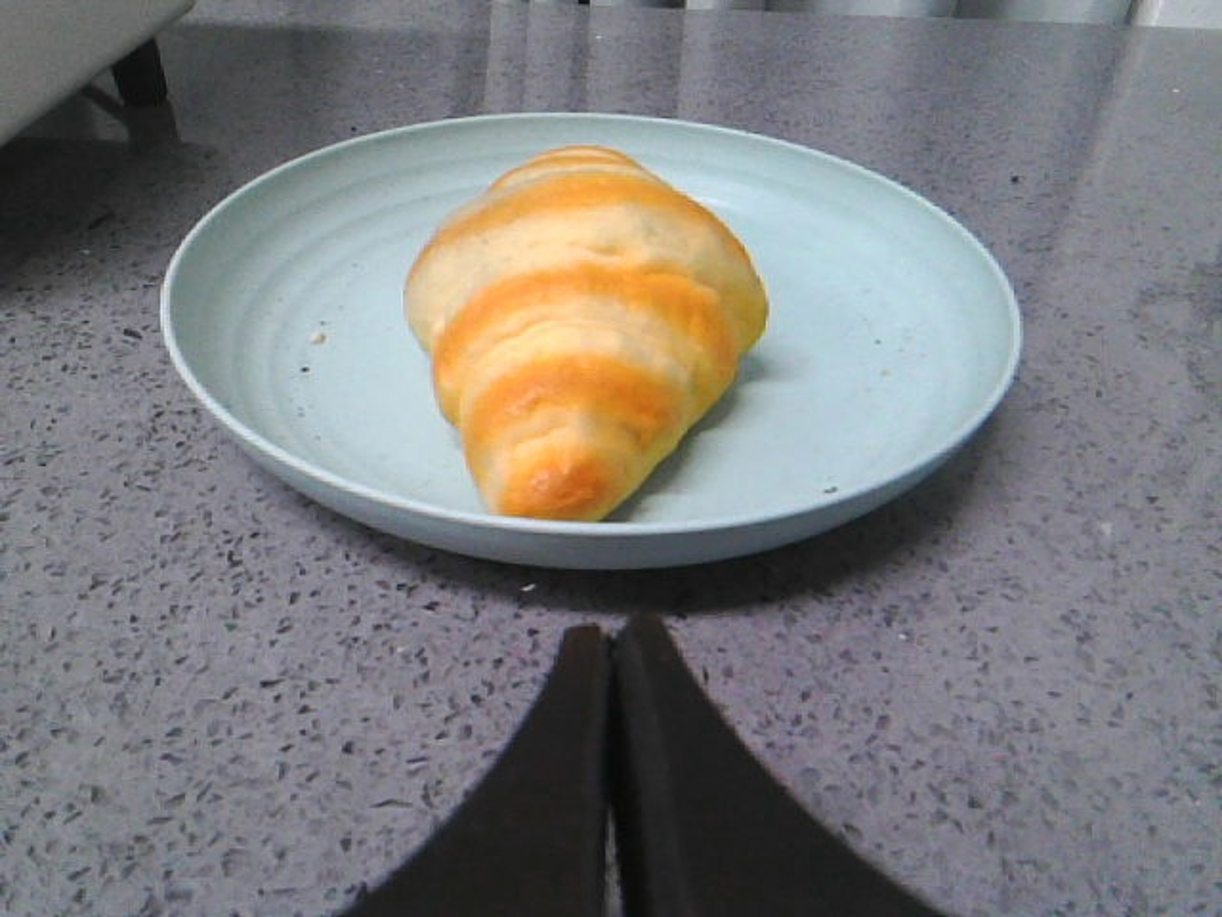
> Give me the width of the golden-orange striped bread at (575, 325), please. Use meters. Leave out the unit.
0.077
> Quick one: depth of the pale green plate at (898, 383) in meters? Leave out the unit.
0.239
> Tell me how far it is between the golden-orange striped bread at (575, 325) and the pale green plate at (898, 383). Use meters. Leave out the unit.
0.092
